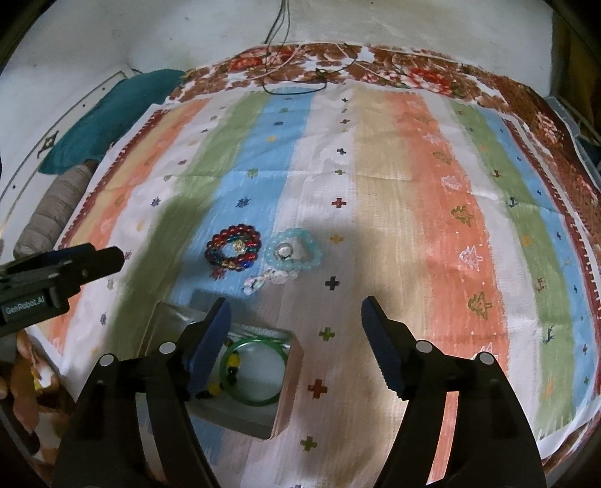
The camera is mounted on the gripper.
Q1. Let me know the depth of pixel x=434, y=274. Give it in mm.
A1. 243mm.

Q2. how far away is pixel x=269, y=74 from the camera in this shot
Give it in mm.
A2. 630mm.

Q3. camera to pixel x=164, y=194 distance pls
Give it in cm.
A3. 37.4cm.

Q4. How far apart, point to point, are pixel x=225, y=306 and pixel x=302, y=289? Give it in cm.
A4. 15.4cm.

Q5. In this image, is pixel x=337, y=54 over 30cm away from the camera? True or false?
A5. True.

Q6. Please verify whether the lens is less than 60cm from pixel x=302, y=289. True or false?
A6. True.

